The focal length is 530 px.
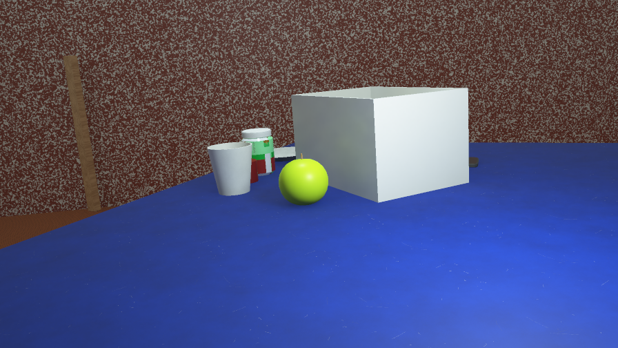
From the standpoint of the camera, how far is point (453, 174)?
3.110 feet

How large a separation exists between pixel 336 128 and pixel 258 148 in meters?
0.240

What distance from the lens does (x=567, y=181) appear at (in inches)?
36.52

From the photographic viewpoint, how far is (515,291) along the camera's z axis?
0.526 meters

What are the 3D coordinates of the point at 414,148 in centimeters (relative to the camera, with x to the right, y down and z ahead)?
(17.8, -4.4, 89.8)

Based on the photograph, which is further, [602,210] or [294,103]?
[294,103]

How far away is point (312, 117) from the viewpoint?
3.400 feet

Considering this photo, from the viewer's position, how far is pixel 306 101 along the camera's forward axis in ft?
3.443

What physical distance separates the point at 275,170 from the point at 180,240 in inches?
18.66

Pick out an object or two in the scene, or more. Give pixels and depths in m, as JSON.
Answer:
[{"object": "jar", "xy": [261, 149], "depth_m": 1.142}, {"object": "cup", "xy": [232, 167], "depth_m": 0.983}]

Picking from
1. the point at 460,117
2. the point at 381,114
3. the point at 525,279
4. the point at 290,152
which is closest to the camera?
the point at 525,279

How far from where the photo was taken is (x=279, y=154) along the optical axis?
1390 mm

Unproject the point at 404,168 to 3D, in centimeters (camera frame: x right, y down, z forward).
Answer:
(16.0, -0.9, 89.5)

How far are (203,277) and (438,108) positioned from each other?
1.656 ft

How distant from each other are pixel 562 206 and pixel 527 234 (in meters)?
0.143

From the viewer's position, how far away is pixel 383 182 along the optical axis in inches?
34.59

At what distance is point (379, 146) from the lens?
86.4 cm

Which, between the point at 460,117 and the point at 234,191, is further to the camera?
the point at 234,191
